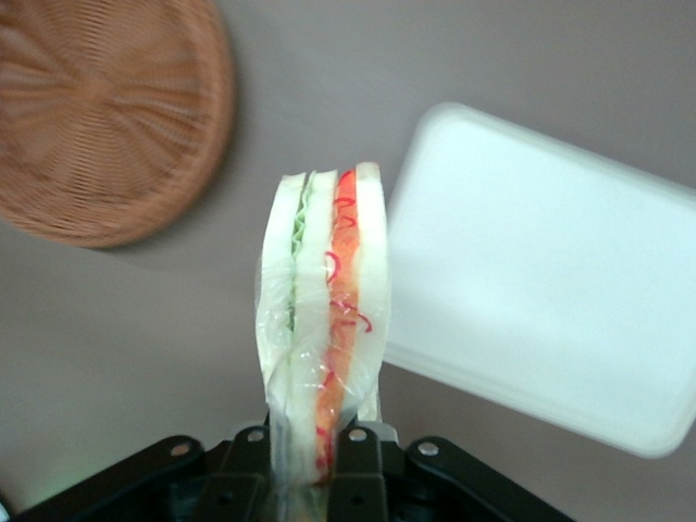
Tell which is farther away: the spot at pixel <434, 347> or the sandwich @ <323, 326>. The spot at pixel <434, 347>.
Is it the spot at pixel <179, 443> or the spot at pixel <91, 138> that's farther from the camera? The spot at pixel <91, 138>.
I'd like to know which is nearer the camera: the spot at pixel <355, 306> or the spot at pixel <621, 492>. The spot at pixel <355, 306>.
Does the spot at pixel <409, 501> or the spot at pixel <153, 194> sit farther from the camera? The spot at pixel <153, 194>.
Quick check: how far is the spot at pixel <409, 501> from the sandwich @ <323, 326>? About 2.2 inches.
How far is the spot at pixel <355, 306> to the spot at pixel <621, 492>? About 19.9 inches.
